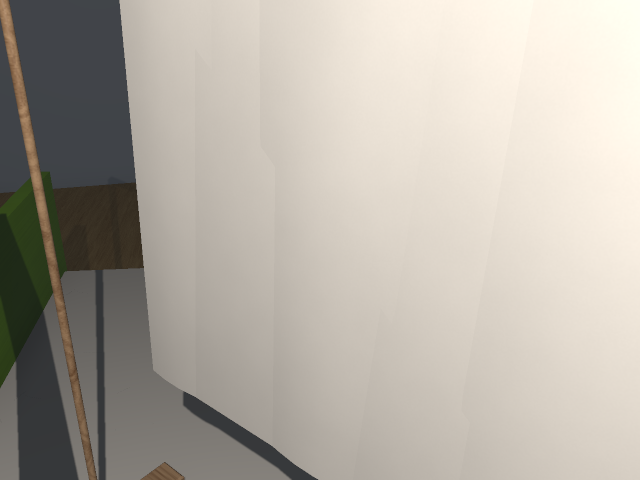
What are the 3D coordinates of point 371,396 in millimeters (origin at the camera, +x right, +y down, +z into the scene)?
(20, 62, 224)

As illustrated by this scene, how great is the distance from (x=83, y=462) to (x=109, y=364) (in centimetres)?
16.3

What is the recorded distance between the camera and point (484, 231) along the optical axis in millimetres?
173

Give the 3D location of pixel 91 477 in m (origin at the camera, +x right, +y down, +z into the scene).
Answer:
(-0.191, 0.198, 0.471)

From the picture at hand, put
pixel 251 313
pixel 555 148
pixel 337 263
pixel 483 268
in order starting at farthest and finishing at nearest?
1. pixel 251 313
2. pixel 337 263
3. pixel 483 268
4. pixel 555 148

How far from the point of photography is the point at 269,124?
0.705 feet

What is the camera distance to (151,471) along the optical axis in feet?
1.811

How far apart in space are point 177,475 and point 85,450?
4.63 inches

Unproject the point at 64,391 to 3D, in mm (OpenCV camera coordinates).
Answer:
(-303, 180, 670)

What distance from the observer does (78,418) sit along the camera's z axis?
0.444 m

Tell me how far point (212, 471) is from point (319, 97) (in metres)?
0.479

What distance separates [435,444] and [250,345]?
0.096m

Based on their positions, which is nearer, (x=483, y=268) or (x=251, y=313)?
(x=483, y=268)

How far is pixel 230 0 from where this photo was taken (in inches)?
8.20

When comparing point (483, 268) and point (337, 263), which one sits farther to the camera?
point (337, 263)

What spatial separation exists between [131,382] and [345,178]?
578 mm

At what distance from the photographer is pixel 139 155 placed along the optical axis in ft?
0.894

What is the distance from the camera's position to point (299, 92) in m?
0.201

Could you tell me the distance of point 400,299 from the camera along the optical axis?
201 millimetres

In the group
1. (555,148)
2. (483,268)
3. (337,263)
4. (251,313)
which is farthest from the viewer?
(251,313)

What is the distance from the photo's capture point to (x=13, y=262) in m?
0.724

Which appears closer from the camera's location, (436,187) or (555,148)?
(555,148)

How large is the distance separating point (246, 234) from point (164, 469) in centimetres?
40.4
